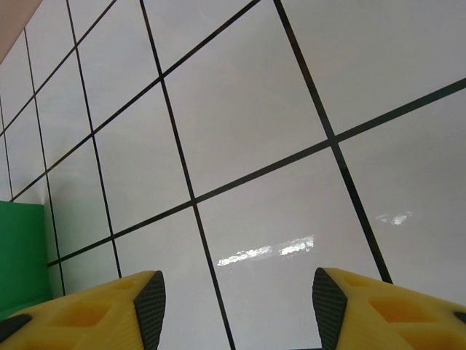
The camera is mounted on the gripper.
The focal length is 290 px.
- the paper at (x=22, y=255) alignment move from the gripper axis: Left: 22.3 cm / down: 13.3 cm
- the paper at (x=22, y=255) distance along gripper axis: 16.2 cm
